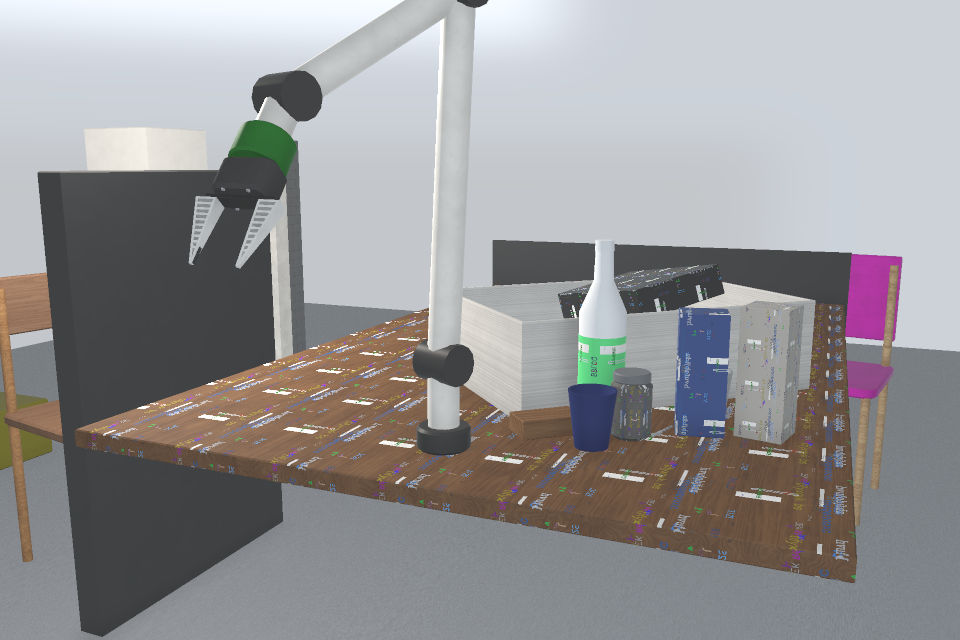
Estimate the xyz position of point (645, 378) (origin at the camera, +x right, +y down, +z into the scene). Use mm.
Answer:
(251, 89, 1255)

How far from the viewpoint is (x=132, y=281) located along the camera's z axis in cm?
207.8

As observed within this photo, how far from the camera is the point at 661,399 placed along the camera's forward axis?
1.45 m

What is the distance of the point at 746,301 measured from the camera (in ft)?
5.63

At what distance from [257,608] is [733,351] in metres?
1.46

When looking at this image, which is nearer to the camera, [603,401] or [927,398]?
[603,401]

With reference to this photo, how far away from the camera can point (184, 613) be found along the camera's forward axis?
218.5 centimetres

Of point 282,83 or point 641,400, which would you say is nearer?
point 282,83

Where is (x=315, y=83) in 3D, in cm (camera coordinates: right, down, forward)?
(-20.8, -30.0, 105.0)

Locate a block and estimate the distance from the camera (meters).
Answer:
[541, 423], 1.280 meters

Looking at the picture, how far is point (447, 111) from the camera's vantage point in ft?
3.79

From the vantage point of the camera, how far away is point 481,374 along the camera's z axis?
150.8cm

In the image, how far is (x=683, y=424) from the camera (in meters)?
1.29

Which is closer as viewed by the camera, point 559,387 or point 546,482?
point 546,482

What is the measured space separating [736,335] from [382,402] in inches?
25.45

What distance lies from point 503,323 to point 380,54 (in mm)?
497

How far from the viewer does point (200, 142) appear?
3.59m

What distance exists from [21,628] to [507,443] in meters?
1.60
